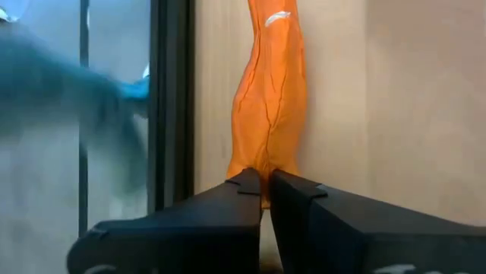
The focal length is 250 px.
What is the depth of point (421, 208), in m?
0.11
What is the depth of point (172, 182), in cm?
14.8
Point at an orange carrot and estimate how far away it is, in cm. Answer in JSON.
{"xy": [269, 106], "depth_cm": 10.6}
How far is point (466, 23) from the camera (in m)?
0.11
